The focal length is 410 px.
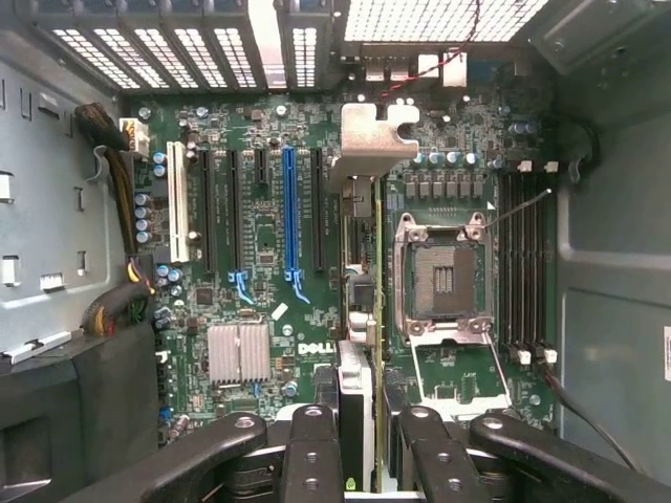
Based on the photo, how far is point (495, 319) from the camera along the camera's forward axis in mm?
322

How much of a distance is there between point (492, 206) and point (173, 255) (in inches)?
9.50

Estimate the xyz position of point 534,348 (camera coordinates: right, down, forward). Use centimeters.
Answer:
(15.1, 7.0, 31.1)

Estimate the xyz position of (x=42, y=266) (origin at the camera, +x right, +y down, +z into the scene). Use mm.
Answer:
(-150, 5, 210)

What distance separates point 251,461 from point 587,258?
11.14 inches

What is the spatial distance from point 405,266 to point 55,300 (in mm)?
226

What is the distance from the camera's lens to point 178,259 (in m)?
0.29

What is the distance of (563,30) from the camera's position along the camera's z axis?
0.24 metres

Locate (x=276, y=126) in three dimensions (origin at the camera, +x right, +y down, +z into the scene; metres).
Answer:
(-0.043, -0.097, 0.308)

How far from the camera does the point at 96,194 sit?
265 mm

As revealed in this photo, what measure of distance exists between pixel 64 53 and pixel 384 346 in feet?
0.91

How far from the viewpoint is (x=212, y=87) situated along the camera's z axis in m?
0.29

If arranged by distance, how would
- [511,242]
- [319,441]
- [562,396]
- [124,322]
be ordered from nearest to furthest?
[319,441], [124,322], [562,396], [511,242]

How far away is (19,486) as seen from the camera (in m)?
0.18

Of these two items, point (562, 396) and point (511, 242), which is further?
point (511, 242)

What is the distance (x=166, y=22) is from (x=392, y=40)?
14.3cm

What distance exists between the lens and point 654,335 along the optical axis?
235 mm

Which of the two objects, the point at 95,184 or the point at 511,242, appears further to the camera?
the point at 511,242

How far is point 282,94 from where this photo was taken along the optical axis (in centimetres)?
30.7

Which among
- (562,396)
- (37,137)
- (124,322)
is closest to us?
(37,137)

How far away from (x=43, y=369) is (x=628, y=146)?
1.122ft

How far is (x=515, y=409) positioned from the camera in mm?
325
